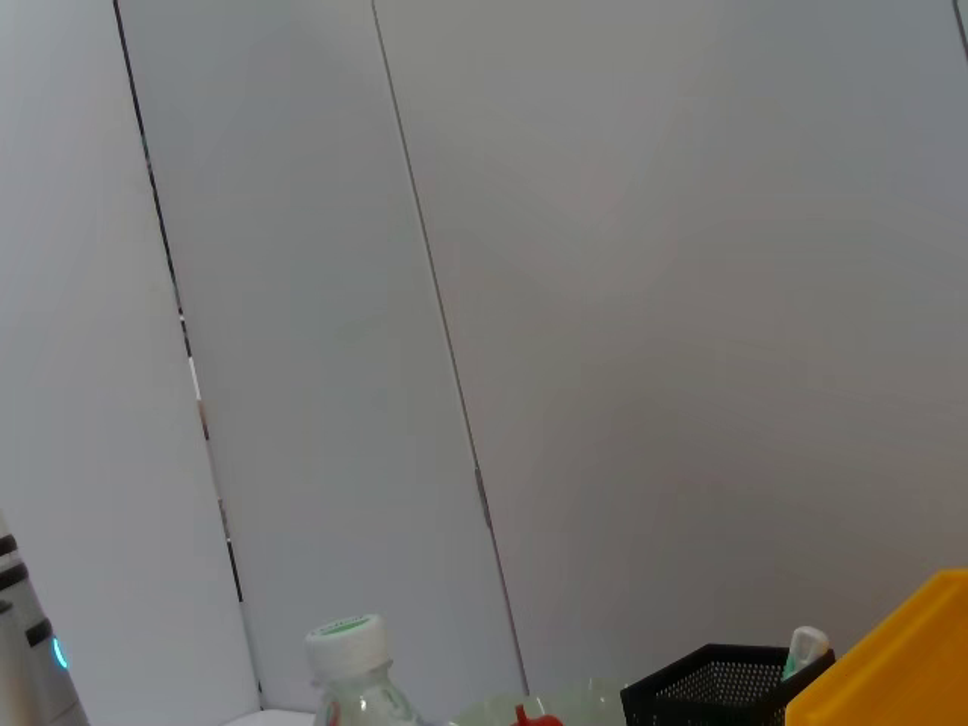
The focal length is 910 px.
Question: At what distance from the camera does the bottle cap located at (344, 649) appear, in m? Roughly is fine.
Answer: About 0.36 m

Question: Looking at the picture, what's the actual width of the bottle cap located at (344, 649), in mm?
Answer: About 30 mm

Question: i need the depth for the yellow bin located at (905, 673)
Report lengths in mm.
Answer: About 387 mm

